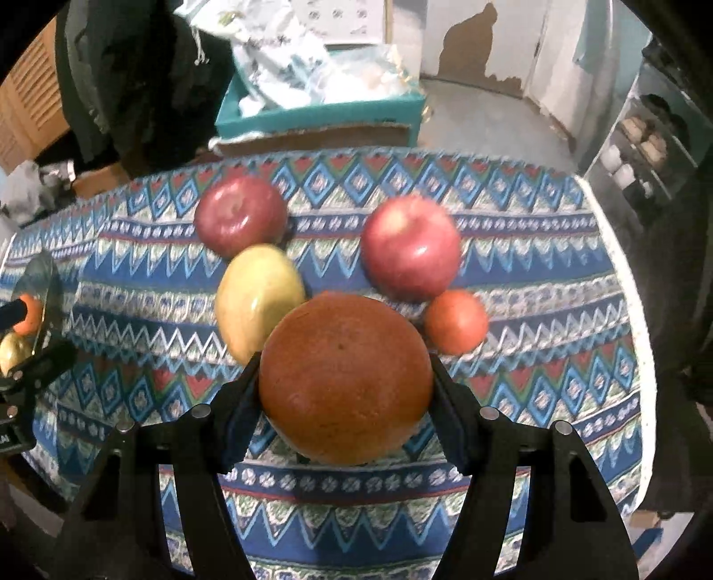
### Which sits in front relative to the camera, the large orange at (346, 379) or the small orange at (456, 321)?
the large orange

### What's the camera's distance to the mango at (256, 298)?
0.151 m

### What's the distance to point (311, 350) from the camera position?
0.081 m

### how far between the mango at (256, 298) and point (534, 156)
1.253 m

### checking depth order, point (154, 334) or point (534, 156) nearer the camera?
point (154, 334)

